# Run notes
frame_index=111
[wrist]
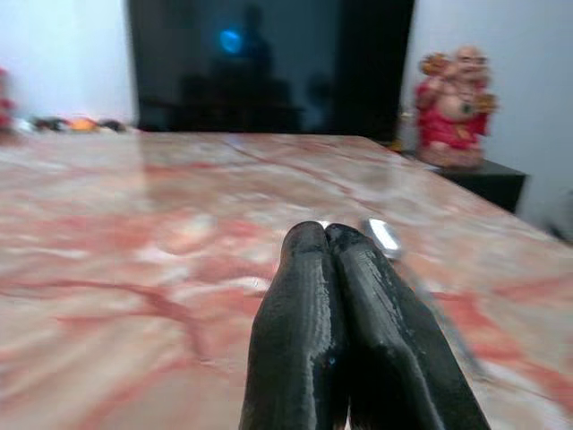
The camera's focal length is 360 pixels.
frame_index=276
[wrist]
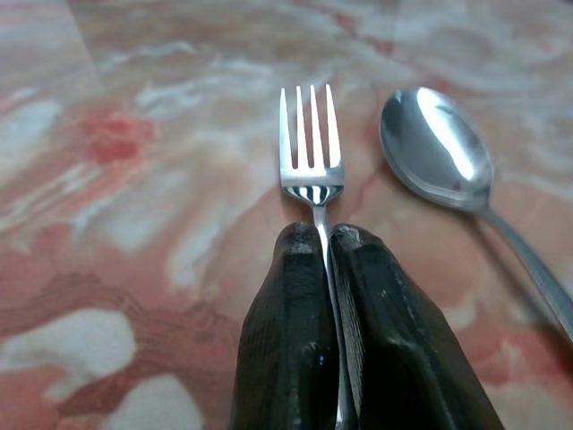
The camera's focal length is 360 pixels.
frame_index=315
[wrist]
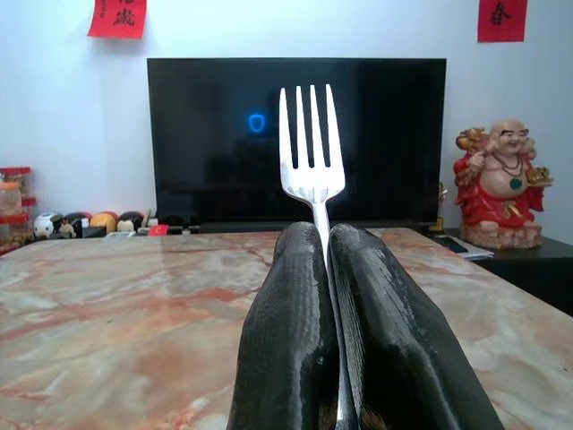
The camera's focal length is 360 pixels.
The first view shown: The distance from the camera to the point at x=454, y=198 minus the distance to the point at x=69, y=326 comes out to 28.1 cm.
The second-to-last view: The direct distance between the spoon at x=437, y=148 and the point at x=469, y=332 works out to 7.1 cm.
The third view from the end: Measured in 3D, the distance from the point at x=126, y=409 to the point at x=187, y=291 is 10.2 cm.
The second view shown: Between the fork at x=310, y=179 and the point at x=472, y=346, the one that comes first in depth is the point at x=472, y=346.
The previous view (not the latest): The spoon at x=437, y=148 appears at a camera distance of 13.9 cm.
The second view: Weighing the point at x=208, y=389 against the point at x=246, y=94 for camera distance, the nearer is the point at x=208, y=389.
